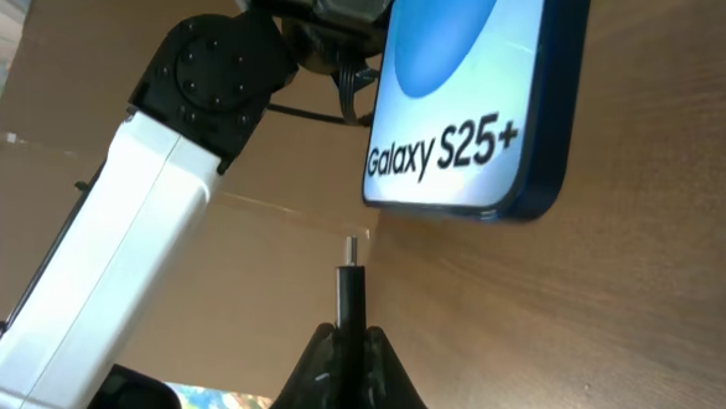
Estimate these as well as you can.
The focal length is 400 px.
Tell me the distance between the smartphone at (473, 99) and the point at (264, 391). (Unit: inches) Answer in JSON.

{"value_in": 35.5}

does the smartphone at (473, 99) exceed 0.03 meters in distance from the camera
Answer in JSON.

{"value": true}

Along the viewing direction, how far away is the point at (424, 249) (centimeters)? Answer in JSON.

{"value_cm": 64.5}

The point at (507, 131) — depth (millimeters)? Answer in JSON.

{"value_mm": 63}

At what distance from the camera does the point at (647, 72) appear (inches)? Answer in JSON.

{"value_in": 13.2}

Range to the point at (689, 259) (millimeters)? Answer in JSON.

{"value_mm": 269}

